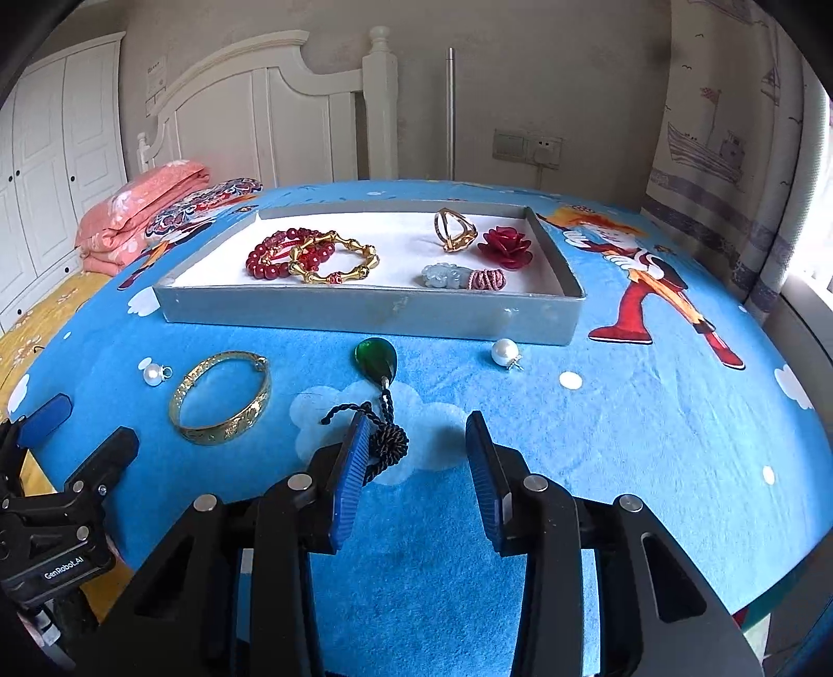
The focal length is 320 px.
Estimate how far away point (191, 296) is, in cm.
17.6
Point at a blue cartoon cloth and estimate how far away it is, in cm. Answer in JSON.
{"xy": [669, 400], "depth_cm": 13.6}
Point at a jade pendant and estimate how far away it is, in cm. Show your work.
Position in the image: (374, 353)
Edges: (360, 369), (396, 354)
Apparent size = √((396 − 360)² + (369 − 354)²) = 39 px
True size ≈ 2.0 cm
Distance = focal length × true size ÷ apparent size = 320 × 2.0 ÷ 39 = 16.4 cm
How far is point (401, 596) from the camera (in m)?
0.080
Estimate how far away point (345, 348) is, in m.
0.173
